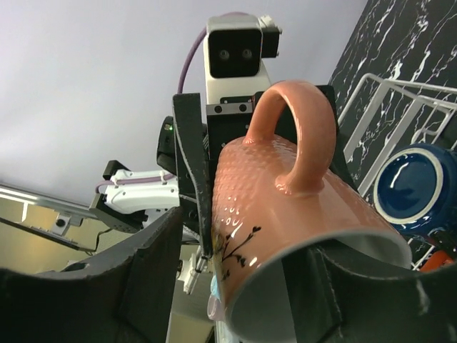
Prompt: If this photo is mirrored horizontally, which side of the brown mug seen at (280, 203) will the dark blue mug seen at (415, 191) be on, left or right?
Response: left

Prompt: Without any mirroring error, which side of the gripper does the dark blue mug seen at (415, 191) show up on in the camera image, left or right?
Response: right

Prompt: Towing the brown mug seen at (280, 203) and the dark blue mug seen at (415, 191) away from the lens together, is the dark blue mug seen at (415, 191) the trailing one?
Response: no

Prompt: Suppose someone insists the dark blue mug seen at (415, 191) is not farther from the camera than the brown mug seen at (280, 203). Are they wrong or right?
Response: wrong

